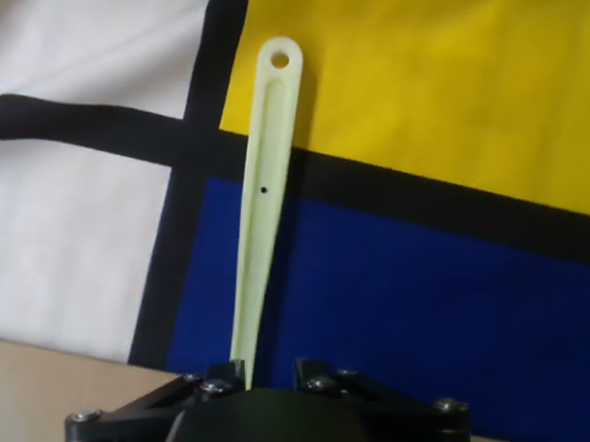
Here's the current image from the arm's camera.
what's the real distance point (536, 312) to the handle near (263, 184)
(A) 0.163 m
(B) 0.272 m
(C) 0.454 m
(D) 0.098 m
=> A
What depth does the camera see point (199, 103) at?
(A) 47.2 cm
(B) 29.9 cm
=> B
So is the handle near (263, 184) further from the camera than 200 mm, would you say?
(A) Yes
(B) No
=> A
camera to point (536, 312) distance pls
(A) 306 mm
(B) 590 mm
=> A
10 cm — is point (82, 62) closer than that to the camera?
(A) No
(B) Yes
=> A
